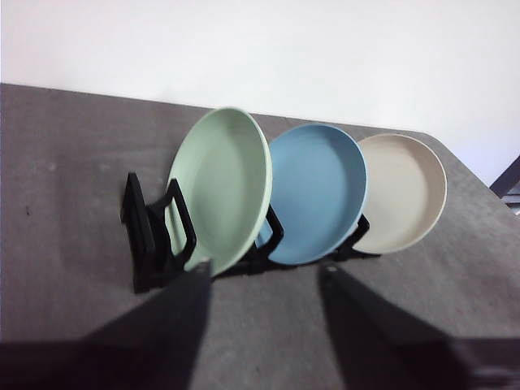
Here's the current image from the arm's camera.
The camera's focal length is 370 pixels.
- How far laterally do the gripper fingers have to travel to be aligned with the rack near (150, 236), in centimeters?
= left: 12.4
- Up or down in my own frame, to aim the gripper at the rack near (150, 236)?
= down
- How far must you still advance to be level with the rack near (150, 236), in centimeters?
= 24.1
